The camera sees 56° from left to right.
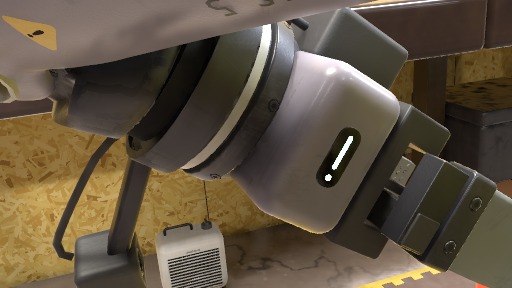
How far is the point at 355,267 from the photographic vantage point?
5.648 ft

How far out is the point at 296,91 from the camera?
0.469 ft

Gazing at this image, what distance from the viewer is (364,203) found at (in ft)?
0.485

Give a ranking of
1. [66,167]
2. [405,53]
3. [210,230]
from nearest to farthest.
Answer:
[405,53] → [210,230] → [66,167]

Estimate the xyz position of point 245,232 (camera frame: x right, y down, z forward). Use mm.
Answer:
(-44, 373, 2026)

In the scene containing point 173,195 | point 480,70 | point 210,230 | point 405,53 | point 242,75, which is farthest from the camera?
point 480,70

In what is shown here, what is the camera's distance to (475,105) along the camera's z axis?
163.2cm

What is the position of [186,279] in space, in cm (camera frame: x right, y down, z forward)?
(-22.9, 44.6, 158.1)

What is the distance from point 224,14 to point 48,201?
1.827 metres

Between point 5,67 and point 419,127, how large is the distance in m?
0.116

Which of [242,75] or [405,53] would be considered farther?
[405,53]

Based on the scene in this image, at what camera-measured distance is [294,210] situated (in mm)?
139

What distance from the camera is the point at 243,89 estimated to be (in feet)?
0.463

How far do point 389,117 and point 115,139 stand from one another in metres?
0.092

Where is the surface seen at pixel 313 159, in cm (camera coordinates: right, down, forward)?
(1.6, 0.4, 13.6)

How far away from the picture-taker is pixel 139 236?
187.9 centimetres

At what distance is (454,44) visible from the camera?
1.305m

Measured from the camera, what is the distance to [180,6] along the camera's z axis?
0.074 meters

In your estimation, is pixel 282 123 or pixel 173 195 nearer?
pixel 282 123

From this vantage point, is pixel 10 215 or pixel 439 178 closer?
pixel 439 178

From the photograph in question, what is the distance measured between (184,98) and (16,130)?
168.6 cm

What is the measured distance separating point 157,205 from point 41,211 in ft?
1.355

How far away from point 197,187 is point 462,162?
985mm
